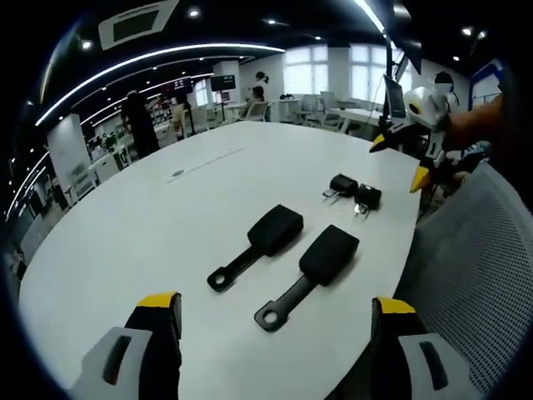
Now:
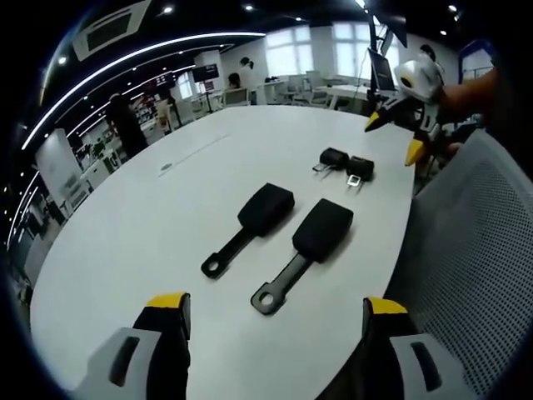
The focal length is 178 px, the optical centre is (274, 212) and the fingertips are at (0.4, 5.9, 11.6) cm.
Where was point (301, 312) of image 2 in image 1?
[303, 332]
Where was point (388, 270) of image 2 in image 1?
[389, 293]
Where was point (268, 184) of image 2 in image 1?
[279, 206]
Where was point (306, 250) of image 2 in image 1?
[312, 273]
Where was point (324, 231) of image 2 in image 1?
[330, 257]
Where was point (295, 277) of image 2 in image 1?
[299, 297]
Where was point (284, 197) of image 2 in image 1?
[294, 219]
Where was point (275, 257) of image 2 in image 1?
[281, 277]
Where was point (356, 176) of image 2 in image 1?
[364, 204]
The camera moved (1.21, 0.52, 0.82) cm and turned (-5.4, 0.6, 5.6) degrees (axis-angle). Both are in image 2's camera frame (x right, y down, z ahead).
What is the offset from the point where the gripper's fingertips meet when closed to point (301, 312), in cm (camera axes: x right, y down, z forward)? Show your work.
In image 1: (303, 332)
Lens distortion: too large to triangulate
Depth ≈ 16.3 cm
Right of the camera ≈ 2.8 cm
Down from the camera ≈ 10.5 cm
From the fingertips = (right, down, depth) - fingertips = (2.8, 10.5, 16.3) - (0.4, 5.9, 11.6) = (2.4, 4.6, 4.7) cm
Between the fingers? no
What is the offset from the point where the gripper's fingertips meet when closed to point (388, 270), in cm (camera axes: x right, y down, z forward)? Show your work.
In image 1: (389, 293)
Lens distortion: too large to triangulate
Depth ≈ 17.6 cm
Right of the camera ≈ 13.9 cm
Down from the camera ≈ 7.0 cm
From the fingertips = (right, down, depth) - fingertips = (13.9, 7.0, 17.6) - (0.4, 5.9, 11.6) = (13.5, 1.1, 6.0) cm
Between the fingers? no
